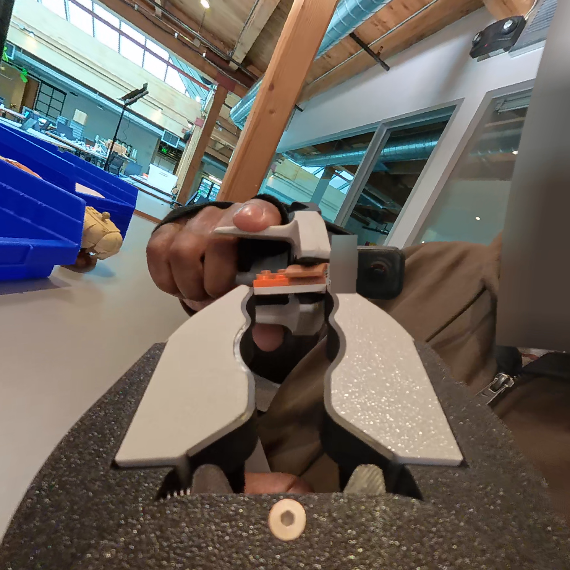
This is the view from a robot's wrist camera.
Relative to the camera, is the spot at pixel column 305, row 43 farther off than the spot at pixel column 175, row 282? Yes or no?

Yes.

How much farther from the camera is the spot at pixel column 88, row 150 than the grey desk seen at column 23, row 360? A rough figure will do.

That's about 501 centimeters.

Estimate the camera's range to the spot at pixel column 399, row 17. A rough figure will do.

332 centimeters or so.

